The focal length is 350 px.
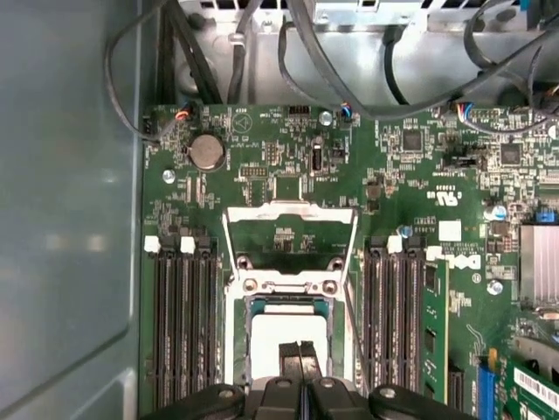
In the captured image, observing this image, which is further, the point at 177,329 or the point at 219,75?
the point at 219,75

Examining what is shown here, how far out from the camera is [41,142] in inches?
5.10

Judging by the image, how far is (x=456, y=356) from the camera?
0.664ft

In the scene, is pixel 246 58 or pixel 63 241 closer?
pixel 63 241

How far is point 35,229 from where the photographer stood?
0.127 meters

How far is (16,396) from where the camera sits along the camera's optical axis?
0.388ft

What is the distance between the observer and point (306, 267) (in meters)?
0.207

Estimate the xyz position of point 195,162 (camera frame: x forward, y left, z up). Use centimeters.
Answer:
(20.5, 4.9, 3.0)

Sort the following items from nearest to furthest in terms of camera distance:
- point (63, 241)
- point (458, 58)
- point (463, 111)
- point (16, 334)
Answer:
point (16, 334) < point (63, 241) < point (463, 111) < point (458, 58)

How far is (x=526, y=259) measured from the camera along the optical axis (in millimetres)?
196

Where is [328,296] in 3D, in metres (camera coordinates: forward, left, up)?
(0.199, -0.029, -0.047)

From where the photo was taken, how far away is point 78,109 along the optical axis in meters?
0.151

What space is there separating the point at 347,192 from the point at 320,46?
86mm

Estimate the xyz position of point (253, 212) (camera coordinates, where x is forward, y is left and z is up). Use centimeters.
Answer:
(15.6, 1.1, 0.1)

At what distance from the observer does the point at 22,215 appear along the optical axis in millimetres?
121

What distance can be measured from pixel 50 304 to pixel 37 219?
3.4 centimetres

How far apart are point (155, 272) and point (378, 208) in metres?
0.137

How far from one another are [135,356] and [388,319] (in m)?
0.151

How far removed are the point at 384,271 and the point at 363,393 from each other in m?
0.071

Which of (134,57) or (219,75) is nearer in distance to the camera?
(134,57)

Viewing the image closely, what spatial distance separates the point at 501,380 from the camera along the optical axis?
18.3 centimetres

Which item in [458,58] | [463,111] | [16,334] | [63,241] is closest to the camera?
[16,334]

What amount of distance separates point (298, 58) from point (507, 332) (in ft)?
0.691
